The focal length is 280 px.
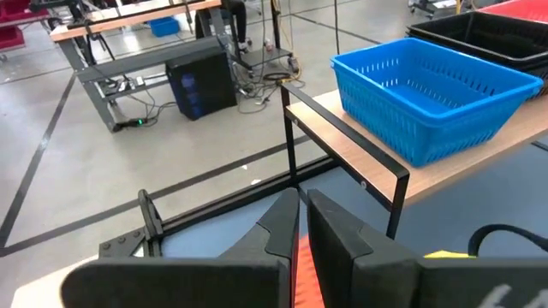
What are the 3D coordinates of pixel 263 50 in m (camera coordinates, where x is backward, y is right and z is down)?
(-3.357, -0.157, -1.293)

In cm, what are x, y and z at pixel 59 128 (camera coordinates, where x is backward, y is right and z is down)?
(-277.1, -218.9, -28.1)

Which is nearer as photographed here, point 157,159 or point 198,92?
point 157,159

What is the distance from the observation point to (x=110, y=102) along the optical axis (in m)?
2.793

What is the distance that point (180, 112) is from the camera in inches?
106.18

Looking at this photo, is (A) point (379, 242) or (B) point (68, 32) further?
(B) point (68, 32)

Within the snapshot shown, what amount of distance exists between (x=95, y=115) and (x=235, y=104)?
5.147ft

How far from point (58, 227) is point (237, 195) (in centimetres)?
183.6

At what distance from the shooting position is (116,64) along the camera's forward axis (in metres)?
2.249

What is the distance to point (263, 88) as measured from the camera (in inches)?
110.68

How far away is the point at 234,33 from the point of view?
2.950m

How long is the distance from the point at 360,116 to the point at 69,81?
475.2cm

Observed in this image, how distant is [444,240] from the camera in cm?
35.2

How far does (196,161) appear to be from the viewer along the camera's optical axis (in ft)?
6.684

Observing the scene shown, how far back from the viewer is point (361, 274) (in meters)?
0.054

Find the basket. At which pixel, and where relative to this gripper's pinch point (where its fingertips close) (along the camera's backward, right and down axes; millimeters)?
(306, 278), offset (-215, 25, 124)

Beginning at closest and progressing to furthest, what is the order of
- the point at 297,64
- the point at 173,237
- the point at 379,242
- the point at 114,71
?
1. the point at 379,242
2. the point at 173,237
3. the point at 114,71
4. the point at 297,64

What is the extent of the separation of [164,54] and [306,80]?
4.417 ft
